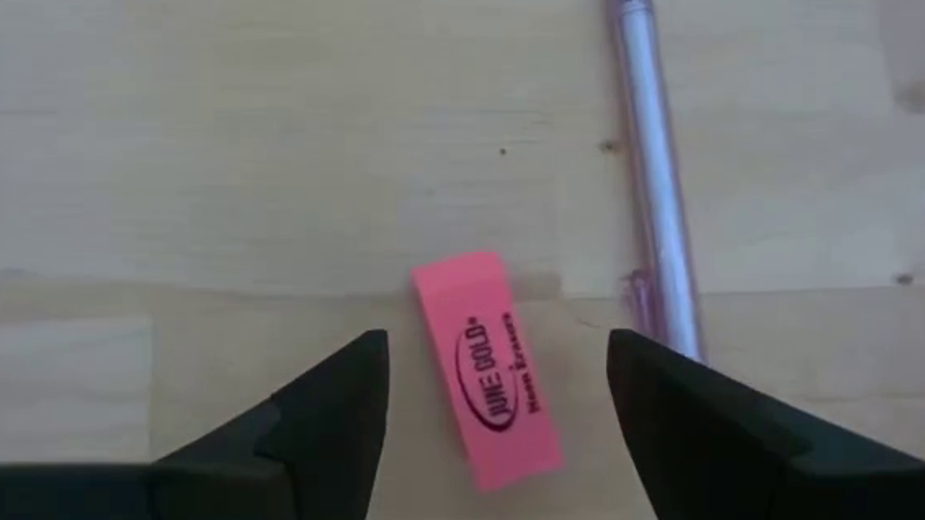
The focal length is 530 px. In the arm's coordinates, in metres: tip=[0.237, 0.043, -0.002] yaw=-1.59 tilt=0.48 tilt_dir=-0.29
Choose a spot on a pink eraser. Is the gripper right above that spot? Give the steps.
Pink eraser: at (499, 396)
Spot straight below the gripper: (496, 353)
Error right in the image: about 0.001 m
Error up in the image: about -0.009 m
Image right, in the arm's axes = (cos(yaw), sin(yaw)) = (cos(-1.59), sin(-1.59)) = (-0.019, -1.000)
Image up, in the arm's axes = (-sin(yaw), cos(yaw)) = (1.000, -0.019)
Move = error right * image right + error up * image up = 0.001 * (-0.019, -1.000) + (-0.009) * (1.000, -0.019) = (-0.009, -0.001) m
Goal = tip + move = (0.237, 0.043) + (-0.009, -0.001) = (0.228, 0.042) m
Length of the move = sqrt((-0.009)^2 + (-0.001)^2) = 0.009 m
Lined up (within 0.02 m)? 0.009 < 0.02, so yes
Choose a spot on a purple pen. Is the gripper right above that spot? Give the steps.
Purple pen: at (654, 179)
Spot straight below the gripper: (496, 353)
Error right in the image: about 0.039 m
Error up in the image: about 0.041 m
Image right, in the arm's axes = (cos(yaw), sin(yaw)) = (cos(-1.59), sin(-1.59)) = (-0.019, -1.000)
Image up, in the arm's axes = (-sin(yaw), cos(yaw)) = (1.000, -0.019)
Move = error right * image right + error up * image up = 0.039 * (-0.019, -1.000) + 0.041 * (1.000, -0.019) = (0.040, -0.040) m
Goal = tip + move = (0.237, 0.043) + (0.040, -0.040) = (0.277, 0.003) m
Length of the move = sqrt(0.040^2 + (-0.040)^2) = 0.057 m
Lined up (within 0.02 m)? 0.057 >= 0.02, so no
